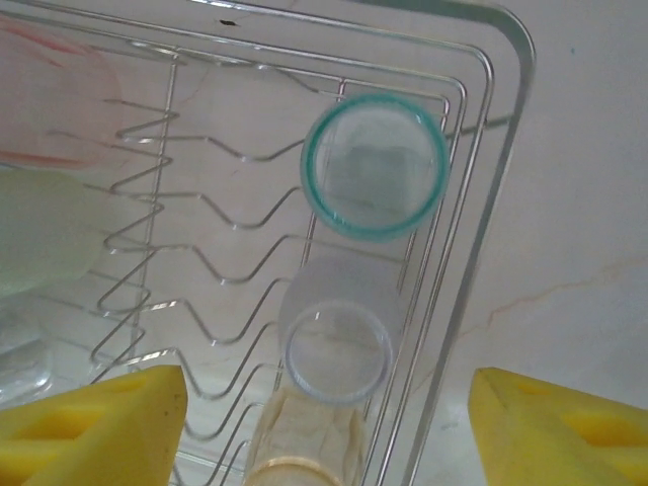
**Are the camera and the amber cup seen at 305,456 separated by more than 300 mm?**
no

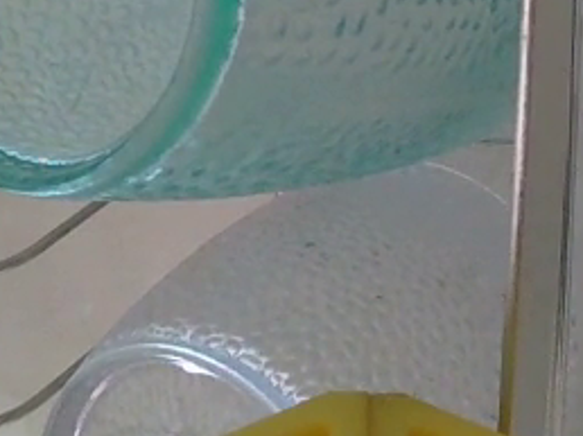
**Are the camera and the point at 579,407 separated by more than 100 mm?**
yes

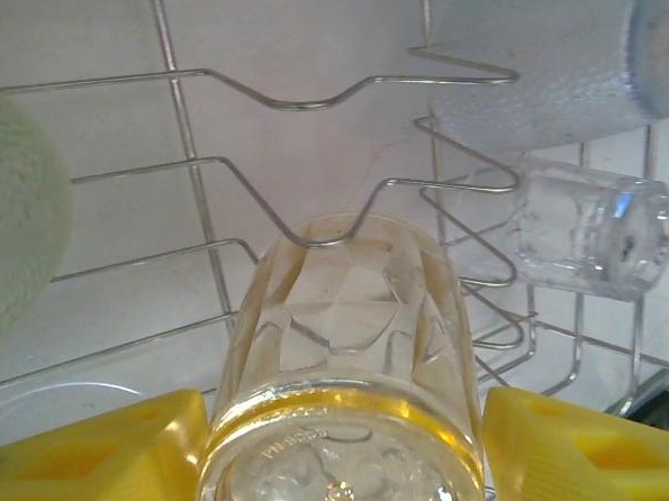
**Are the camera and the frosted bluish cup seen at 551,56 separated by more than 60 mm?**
yes

